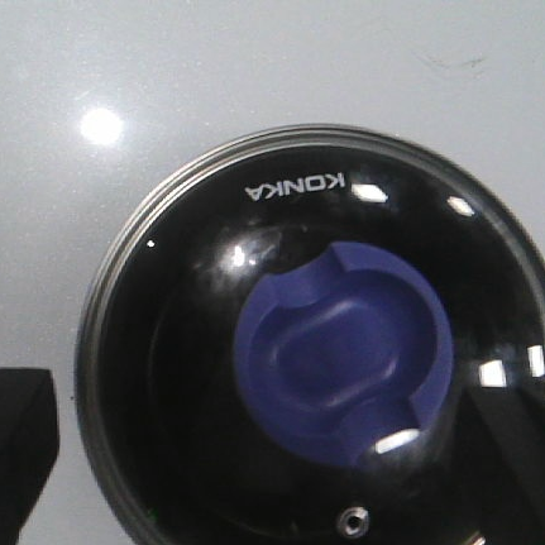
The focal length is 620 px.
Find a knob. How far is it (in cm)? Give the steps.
Pixel: (347, 358)
Edges: (244, 404), (444, 310)
Size in the image = √((444 − 244)² + (404 − 310)²) = 221 px
Real size ≈ 6.1 cm
Depth = focal length × real size / size in the image = 620 × 6.1 / 221 = 17.1 cm
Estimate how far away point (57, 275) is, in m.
0.315
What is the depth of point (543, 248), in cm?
31.7
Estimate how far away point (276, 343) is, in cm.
17.3
